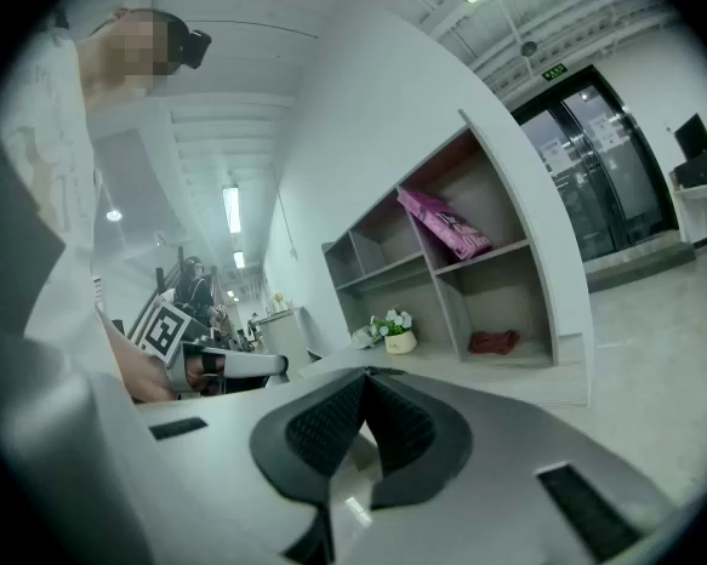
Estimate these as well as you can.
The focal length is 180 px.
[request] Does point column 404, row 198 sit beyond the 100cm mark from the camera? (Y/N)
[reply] N
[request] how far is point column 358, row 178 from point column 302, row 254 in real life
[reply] about 109.0cm
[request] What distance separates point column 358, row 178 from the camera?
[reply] about 81.4cm
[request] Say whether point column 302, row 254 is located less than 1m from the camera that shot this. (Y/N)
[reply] N
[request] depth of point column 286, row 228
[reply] about 199.0cm
